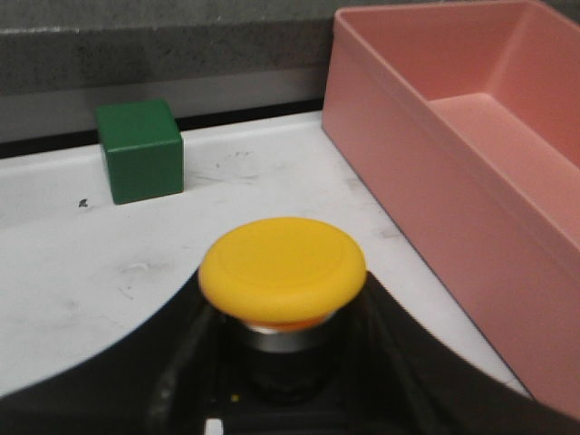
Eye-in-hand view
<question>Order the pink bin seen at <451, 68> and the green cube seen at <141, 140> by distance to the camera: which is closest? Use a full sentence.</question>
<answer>For the pink bin seen at <451, 68> versus the green cube seen at <141, 140>, closer to the camera is the green cube.</answer>
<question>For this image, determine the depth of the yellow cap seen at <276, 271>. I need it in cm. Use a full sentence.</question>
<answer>The distance between the camera and the yellow cap seen at <276, 271> comes out to 9.4 cm.</answer>
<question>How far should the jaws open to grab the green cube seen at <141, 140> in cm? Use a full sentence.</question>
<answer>Side to side, the width of the green cube seen at <141, 140> is about 4.8 cm.</answer>
